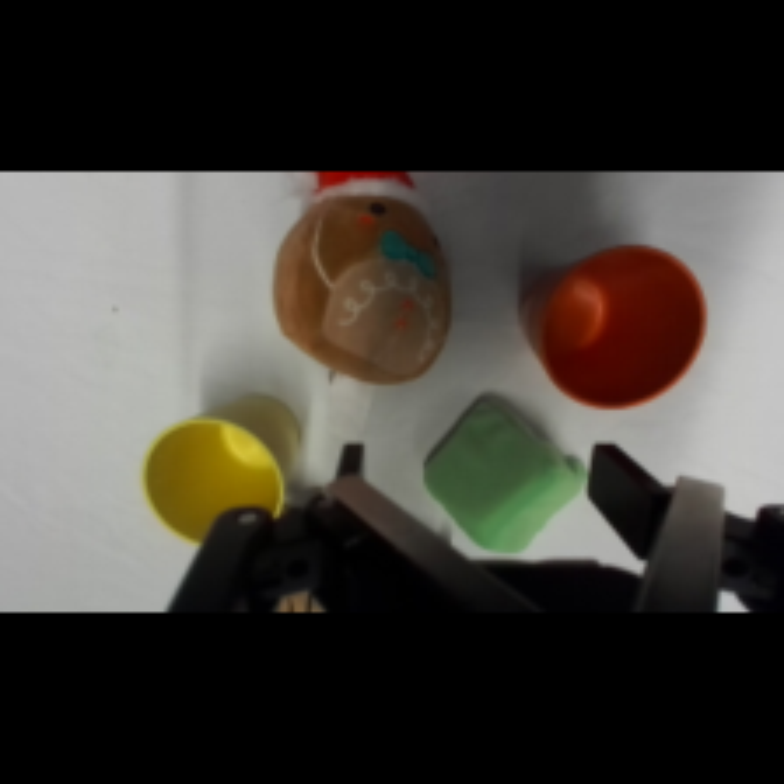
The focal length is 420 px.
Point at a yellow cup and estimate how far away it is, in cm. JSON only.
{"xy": [211, 477], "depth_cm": 28.4}
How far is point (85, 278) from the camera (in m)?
0.28
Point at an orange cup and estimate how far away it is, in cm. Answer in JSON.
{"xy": [617, 323], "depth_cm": 26.5}
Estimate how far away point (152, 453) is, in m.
0.23
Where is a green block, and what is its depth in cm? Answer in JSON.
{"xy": [502, 474], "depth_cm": 26.8}
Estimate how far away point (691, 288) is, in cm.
20.1
